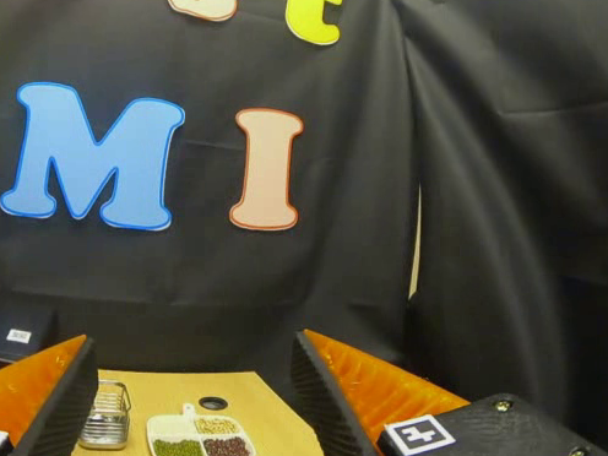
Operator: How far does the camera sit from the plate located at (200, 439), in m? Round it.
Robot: about 0.50 m
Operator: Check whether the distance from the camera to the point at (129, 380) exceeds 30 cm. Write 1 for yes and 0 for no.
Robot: 1
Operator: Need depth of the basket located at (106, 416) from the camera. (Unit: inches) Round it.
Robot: about 18 in
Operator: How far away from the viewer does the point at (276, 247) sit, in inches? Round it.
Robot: about 33 in
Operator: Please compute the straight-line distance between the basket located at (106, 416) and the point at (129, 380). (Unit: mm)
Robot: about 220 mm
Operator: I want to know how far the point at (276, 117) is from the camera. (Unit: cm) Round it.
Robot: about 82 cm
